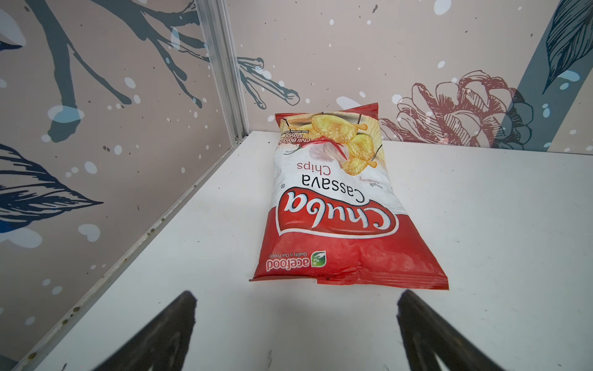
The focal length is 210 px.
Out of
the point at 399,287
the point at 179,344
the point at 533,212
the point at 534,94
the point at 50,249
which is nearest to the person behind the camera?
the point at 179,344

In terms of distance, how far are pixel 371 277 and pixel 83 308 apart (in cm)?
34.4

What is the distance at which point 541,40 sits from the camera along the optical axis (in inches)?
12.78

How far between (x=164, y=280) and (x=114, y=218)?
5.54 inches

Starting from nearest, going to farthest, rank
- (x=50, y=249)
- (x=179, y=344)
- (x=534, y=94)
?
(x=179, y=344), (x=50, y=249), (x=534, y=94)

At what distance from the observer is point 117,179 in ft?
0.95

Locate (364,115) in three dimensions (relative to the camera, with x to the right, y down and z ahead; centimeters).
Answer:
(11.5, -10.0, 34.3)

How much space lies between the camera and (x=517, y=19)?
31.9cm

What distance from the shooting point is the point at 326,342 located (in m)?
0.17

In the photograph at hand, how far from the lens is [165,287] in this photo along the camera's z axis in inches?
8.53

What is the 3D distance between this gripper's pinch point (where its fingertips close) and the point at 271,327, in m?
0.12

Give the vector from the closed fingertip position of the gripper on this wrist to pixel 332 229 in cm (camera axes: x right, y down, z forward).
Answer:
(3.8, -0.5, 11.4)

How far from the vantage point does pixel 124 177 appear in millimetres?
298

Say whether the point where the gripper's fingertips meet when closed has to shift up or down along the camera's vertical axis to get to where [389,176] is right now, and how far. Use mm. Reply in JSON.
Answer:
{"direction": "up", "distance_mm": 56}

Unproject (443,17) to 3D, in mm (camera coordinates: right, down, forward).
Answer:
(242, -249, 339)

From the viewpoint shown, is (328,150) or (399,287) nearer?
(399,287)

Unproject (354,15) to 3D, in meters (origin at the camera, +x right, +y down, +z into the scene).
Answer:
(0.105, -0.272, 0.368)

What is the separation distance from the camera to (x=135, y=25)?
0.29m

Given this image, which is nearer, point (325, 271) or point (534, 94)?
point (325, 271)

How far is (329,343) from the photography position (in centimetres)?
17.2

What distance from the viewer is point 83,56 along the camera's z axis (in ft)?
0.79

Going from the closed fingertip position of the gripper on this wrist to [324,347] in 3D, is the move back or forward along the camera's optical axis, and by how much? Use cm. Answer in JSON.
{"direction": "forward", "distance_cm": 7.6}

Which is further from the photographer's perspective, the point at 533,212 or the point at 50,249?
the point at 533,212

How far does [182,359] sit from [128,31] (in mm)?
373

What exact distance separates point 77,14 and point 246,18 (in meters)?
0.26

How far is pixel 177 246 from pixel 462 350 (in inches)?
10.82

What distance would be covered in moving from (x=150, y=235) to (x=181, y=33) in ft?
1.07
